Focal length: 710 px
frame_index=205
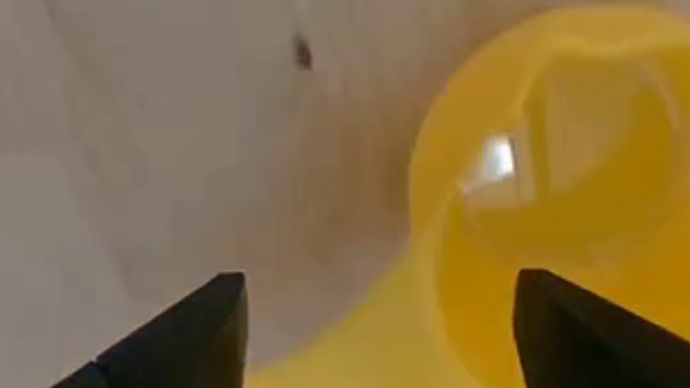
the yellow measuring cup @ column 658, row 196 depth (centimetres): 15.6
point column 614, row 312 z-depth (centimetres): 9.1
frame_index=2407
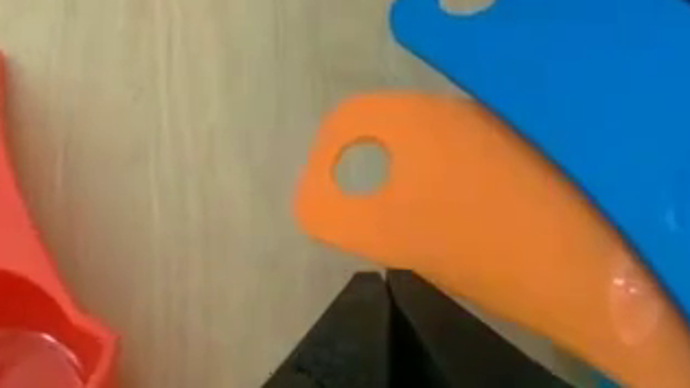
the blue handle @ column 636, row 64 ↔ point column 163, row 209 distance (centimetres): 11.4
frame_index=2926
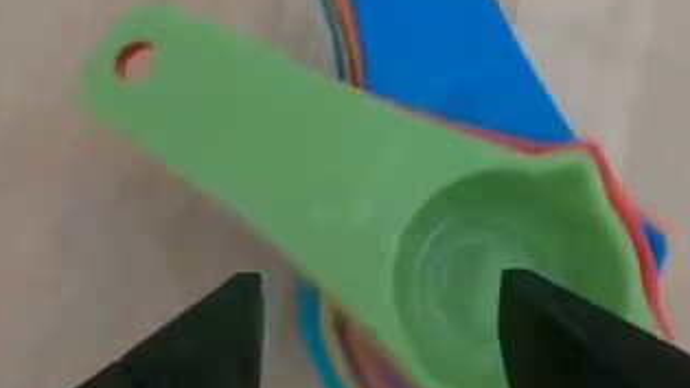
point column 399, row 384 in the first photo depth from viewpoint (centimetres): 12.1
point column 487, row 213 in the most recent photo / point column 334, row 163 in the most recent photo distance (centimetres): 3.3
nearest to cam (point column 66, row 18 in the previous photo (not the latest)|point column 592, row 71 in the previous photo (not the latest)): point column 592, row 71 in the previous photo (not the latest)
